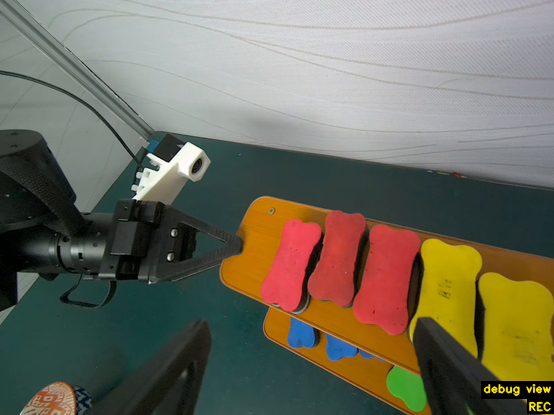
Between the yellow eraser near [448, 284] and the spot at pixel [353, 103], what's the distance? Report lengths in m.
0.277
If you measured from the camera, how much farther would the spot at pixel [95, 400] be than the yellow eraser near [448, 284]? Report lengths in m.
0.259
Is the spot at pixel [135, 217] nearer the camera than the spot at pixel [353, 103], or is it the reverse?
spot at pixel [135, 217]
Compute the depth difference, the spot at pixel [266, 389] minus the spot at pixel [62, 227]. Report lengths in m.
0.071
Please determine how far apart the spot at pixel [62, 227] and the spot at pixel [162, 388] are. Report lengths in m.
0.235
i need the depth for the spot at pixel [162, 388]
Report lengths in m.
0.073
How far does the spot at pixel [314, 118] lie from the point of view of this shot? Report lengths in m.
0.401
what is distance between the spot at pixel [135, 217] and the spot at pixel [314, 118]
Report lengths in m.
0.300
